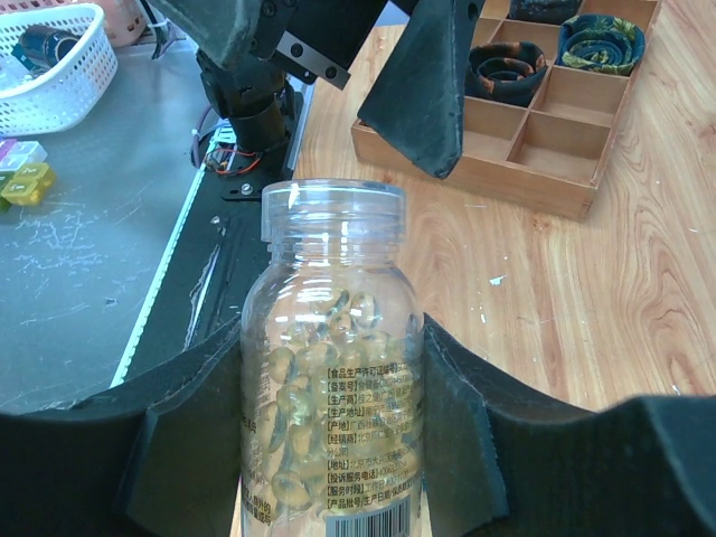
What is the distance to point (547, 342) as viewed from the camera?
1.203 feet

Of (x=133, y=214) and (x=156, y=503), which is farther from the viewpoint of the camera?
(x=133, y=214)

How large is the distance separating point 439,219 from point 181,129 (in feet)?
1.28

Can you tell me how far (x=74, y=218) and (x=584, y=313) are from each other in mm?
579

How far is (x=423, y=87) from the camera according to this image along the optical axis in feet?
0.58

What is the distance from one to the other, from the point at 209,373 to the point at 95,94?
72.8 centimetres

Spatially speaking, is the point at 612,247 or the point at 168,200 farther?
the point at 168,200

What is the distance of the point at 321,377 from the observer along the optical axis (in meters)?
0.10

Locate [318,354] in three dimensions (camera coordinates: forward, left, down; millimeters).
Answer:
(97, 8, 20)

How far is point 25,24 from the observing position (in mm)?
691

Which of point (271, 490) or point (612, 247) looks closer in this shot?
point (271, 490)

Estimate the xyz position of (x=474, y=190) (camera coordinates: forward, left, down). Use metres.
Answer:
(0.467, -0.129, -0.080)

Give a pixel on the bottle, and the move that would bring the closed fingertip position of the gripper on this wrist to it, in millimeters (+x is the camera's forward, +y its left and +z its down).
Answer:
[330,369], offset (-52, -1, 4)

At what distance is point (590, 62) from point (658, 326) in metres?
0.31

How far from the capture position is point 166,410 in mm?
71

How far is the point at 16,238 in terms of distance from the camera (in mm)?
528

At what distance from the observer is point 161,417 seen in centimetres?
6.9

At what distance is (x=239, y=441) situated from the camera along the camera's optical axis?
0.380 feet
